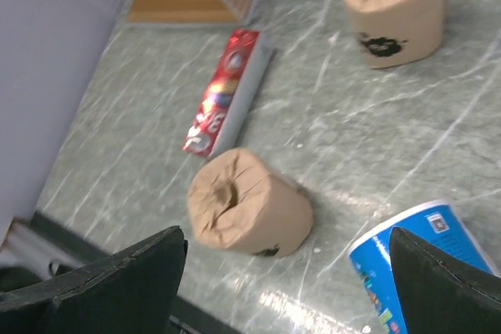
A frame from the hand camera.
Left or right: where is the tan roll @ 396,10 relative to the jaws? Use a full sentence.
Relative to the gripper, the tan roll @ 396,10 is on the right.
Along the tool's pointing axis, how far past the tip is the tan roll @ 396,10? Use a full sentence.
The forward offset of the tan roll @ 396,10 from the gripper's fingertips along the tool axis is 0.291 m.
